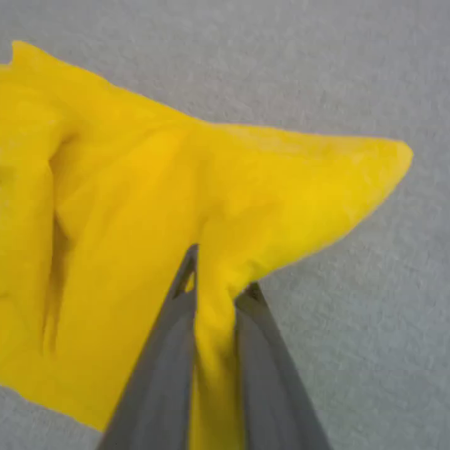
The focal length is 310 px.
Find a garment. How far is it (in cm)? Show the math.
Location: (101, 206)
Endpoints: (85, 423), (168, 107)
Span in the image = √((168 − 85)² + (423 − 107)²) = 327 px
Actual span ≈ 15.8 cm
Depth = focal length × actual span / span in the image = 310 × 15.8 / 327 = 15.0 cm
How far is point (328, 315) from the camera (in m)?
0.131
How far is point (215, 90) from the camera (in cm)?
17.0
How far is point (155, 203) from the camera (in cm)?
14.3
